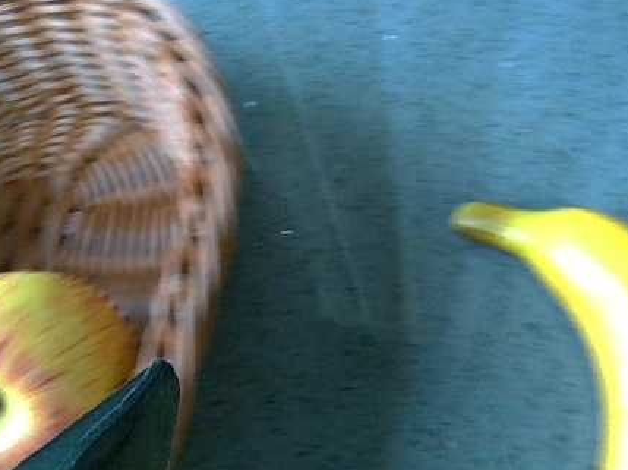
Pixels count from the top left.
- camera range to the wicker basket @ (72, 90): 0.280 m
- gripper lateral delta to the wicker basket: 0.146 m left
